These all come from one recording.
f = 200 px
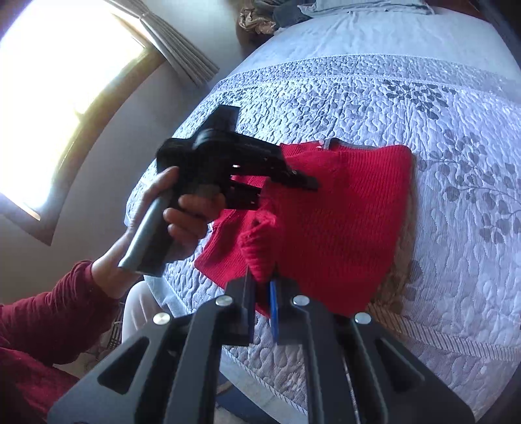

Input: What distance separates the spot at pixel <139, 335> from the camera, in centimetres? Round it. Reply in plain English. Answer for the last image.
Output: Roughly 5 cm from the viewpoint.
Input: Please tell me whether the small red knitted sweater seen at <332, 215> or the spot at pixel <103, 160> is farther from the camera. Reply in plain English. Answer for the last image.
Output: The spot at pixel <103, 160>, it's more distant.
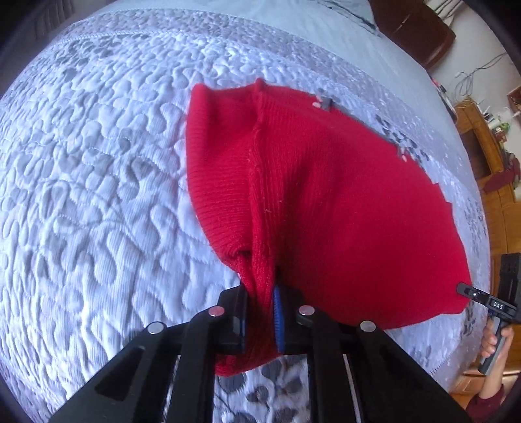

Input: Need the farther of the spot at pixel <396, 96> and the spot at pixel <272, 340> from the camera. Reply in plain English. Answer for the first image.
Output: Looks like the spot at pixel <396, 96>.
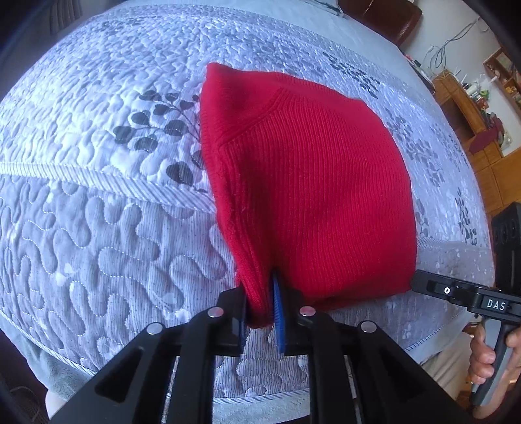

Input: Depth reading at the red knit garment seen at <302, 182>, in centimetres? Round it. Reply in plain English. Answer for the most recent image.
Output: Roughly 13 cm.
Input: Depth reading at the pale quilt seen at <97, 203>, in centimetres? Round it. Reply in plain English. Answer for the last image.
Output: Maybe 12 cm.
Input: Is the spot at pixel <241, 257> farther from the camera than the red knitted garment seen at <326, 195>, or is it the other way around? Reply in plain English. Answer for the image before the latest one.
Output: The red knitted garment seen at <326, 195> is further.
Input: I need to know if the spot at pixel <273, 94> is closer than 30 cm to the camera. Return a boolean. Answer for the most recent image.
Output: true
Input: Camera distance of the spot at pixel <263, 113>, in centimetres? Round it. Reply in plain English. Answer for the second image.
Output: Roughly 16 cm.
